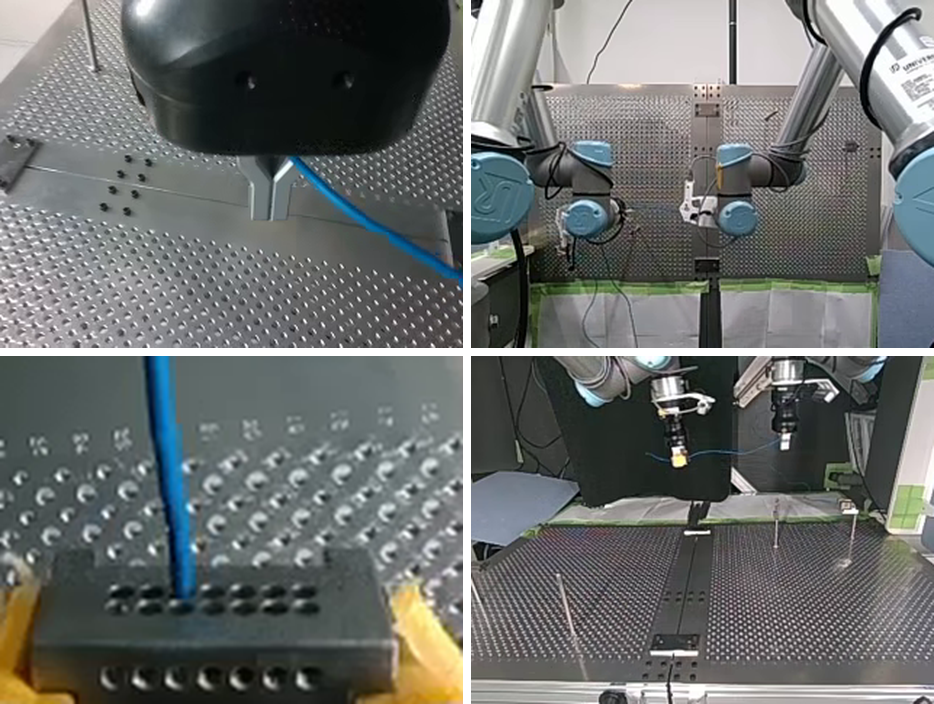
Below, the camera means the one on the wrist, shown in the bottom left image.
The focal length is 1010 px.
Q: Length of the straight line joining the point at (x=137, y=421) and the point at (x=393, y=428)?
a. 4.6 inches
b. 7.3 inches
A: a.
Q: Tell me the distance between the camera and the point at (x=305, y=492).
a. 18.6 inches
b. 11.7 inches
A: a.
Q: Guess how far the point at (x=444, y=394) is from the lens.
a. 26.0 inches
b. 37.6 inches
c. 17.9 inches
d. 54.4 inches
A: c.
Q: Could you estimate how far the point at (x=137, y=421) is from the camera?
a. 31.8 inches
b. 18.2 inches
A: b.
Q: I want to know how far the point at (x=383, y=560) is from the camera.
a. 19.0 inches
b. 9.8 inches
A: a.
